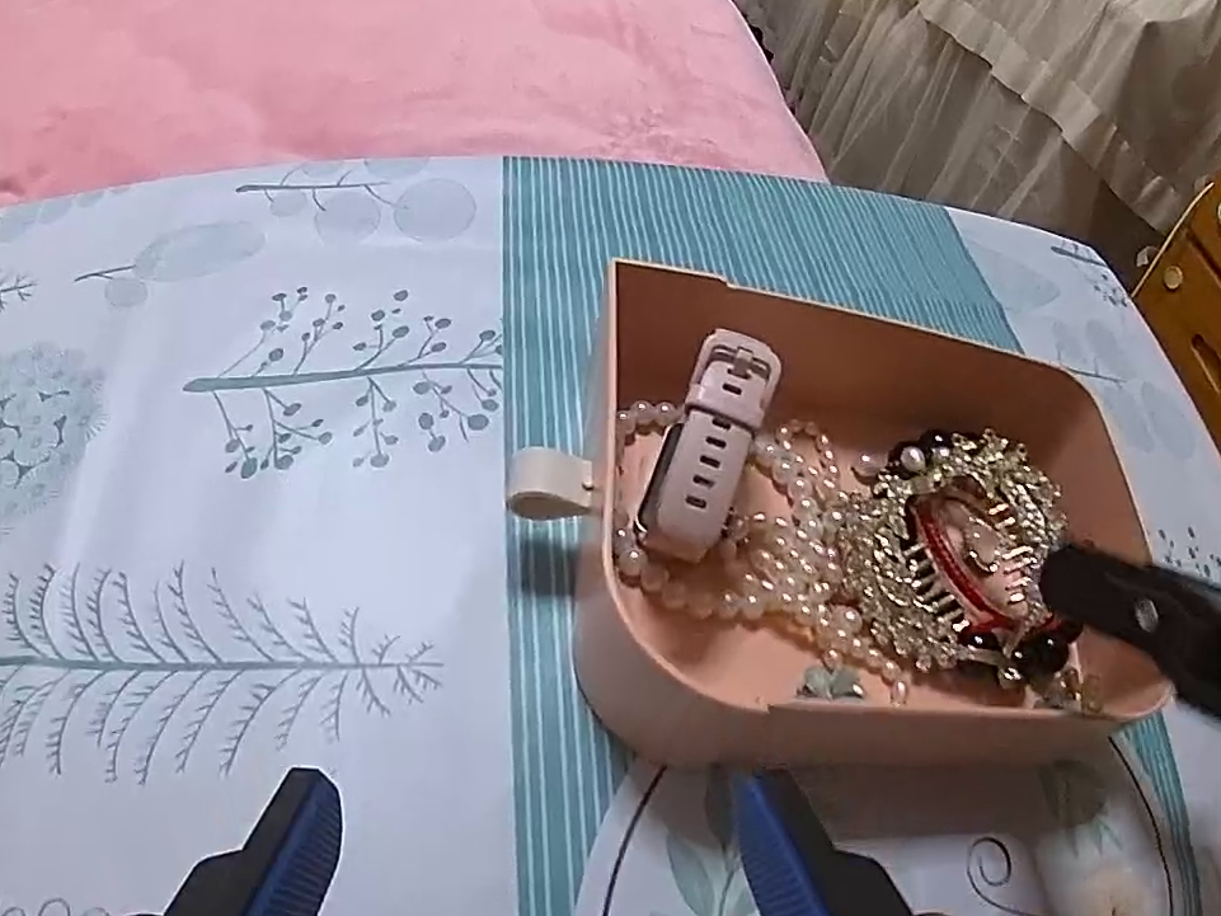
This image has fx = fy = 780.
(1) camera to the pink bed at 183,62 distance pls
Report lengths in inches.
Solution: 23.4 in
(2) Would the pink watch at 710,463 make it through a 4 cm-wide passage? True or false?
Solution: true
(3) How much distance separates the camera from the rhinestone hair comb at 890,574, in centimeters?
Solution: 21.1 cm
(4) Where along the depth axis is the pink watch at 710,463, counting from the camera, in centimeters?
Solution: 18.0 cm
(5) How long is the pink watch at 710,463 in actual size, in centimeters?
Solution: 5.7 cm
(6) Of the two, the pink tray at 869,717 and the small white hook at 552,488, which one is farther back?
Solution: the small white hook
